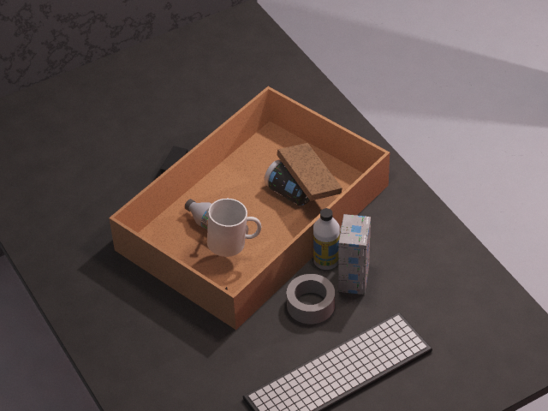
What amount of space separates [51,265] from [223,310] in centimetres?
47.0

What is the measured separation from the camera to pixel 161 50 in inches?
156.31

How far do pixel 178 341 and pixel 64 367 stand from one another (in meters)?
0.81

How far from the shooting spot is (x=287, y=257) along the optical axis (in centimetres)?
331.5

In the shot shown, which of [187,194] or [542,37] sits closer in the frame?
[187,194]

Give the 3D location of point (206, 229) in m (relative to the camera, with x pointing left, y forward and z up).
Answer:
(0.167, 3.463, -0.059)

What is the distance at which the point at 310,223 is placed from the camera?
10.970 feet

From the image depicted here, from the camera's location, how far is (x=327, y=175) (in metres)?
3.48

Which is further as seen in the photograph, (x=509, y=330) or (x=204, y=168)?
(x=204, y=168)

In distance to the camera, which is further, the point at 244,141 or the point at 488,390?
the point at 244,141

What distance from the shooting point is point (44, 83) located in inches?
153.16

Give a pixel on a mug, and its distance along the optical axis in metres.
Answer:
[229, 227], 3.275 metres

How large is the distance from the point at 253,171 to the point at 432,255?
1.756 feet

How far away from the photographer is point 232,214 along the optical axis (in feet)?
11.05

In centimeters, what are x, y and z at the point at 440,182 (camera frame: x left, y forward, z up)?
(-52.9, 442.2, 7.2)

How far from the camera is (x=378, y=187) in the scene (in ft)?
11.63

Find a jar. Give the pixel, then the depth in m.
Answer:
(284, 183), 3.505 m

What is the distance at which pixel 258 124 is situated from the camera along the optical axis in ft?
12.19

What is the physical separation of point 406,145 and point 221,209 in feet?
4.35
